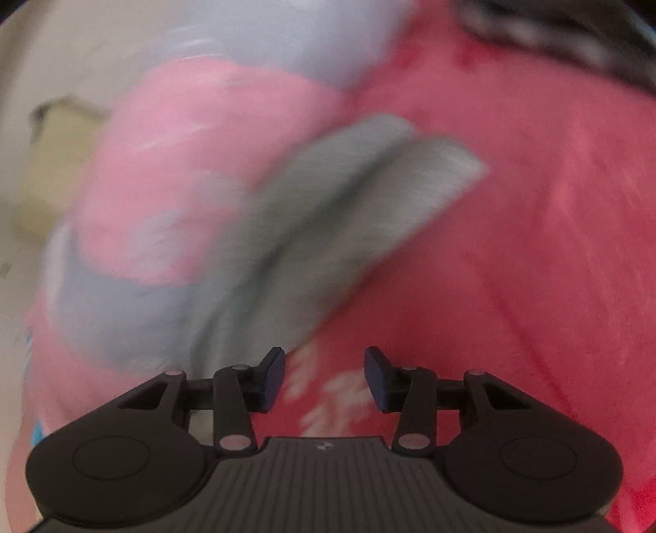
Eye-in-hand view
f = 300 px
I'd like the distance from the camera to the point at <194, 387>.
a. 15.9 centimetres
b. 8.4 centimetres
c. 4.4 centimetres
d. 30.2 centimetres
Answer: b
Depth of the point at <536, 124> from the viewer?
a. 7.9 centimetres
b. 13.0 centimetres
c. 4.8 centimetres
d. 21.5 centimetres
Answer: b
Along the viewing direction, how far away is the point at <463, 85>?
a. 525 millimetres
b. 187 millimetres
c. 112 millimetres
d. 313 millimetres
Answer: b
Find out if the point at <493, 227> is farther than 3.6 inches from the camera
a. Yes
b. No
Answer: a
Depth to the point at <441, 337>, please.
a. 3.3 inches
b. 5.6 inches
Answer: b
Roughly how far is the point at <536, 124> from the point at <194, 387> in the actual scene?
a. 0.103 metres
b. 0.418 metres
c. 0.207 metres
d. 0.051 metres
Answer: c
